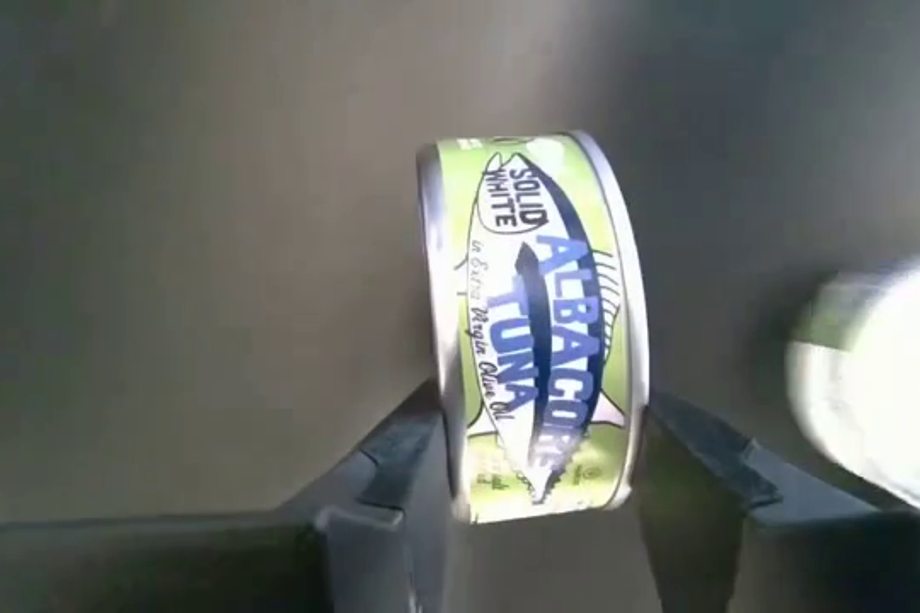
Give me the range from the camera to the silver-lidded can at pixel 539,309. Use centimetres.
8.9 cm
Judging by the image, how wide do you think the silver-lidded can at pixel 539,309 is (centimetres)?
3.5 cm
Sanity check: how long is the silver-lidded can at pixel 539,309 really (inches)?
2.7 in
